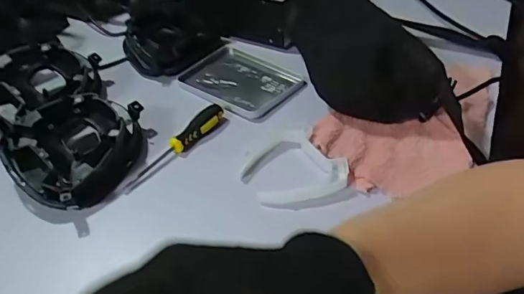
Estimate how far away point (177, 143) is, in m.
0.528
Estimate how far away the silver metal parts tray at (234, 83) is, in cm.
64.2
